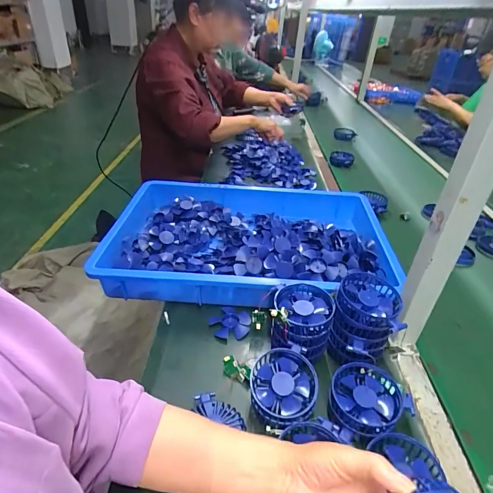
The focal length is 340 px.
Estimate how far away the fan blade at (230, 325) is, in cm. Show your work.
Edges: (208, 323), (251, 323)
Real size ≈ 7.6 cm
Size in the image = 251 - 208 = 43 px
Depth = focal length * real size / size in the image = 340 * 7.6 / 43 = 60.1 cm
